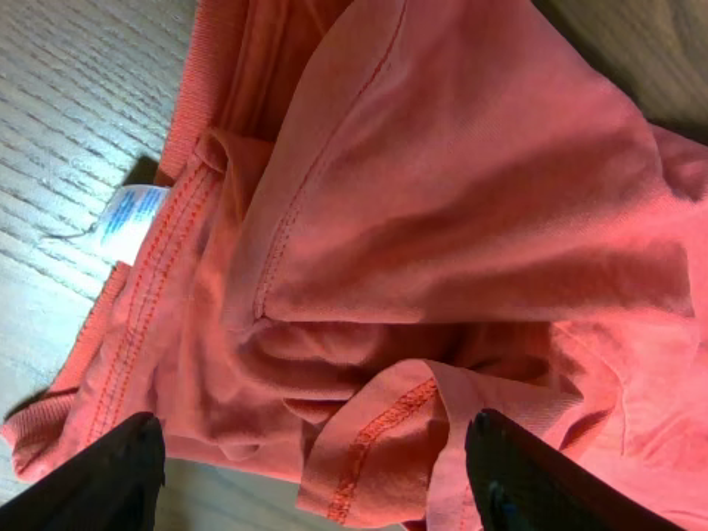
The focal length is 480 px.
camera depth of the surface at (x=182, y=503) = 22 cm
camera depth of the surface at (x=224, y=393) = 17 cm
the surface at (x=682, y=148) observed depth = 18 cm
